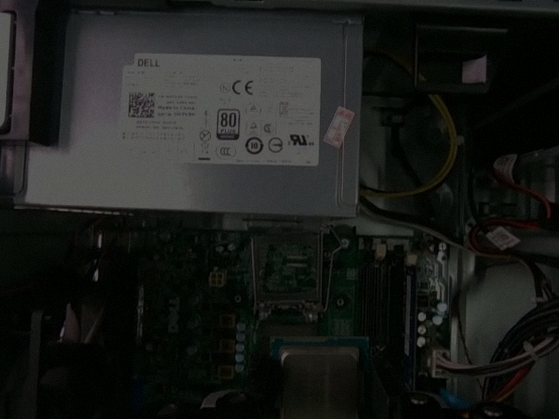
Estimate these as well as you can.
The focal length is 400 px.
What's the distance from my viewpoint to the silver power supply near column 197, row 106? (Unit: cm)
Estimated at 15.7 cm.
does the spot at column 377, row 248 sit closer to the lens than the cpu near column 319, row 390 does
No.
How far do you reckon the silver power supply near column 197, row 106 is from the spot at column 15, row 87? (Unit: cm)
Around 6.5 cm.
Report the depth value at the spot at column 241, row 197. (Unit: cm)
It's roughly 15.5 cm from the lens.
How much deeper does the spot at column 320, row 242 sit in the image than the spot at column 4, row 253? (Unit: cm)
Roughly 12.0 cm.
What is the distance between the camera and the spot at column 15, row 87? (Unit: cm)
Looks like 14.8 cm.
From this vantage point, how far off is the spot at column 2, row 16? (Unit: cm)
Maybe 14.8 cm.
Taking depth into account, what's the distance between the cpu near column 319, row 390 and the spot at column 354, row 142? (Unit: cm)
Somewhere around 9.5 cm.
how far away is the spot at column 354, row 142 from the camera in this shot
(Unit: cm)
15.4 cm from the camera.
